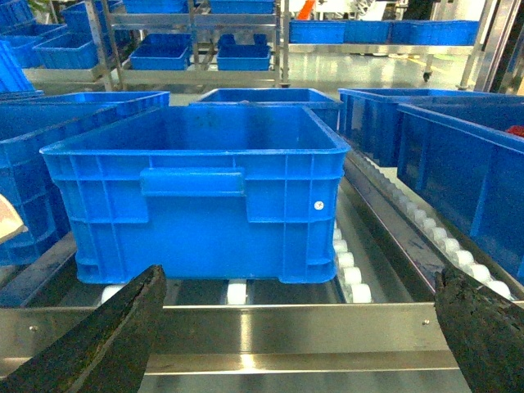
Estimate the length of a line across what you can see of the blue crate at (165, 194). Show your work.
Real span ≈ 29.3 cm
Endpoints: (62, 194), (336, 194)
Span in the image = 336 − 62 = 274 px
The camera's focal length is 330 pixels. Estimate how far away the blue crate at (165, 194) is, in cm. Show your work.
Distance = focal length × real span ÷ span in the image = 330 × 29.3 ÷ 274 = 35.3 cm
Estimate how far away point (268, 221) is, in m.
0.352
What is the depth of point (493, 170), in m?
0.441
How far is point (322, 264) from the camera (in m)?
0.383
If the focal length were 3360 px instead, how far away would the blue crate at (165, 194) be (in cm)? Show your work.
Distance = focal length × real span ÷ span in the image = 3360 × 29.3 ÷ 274 = 359.3 cm
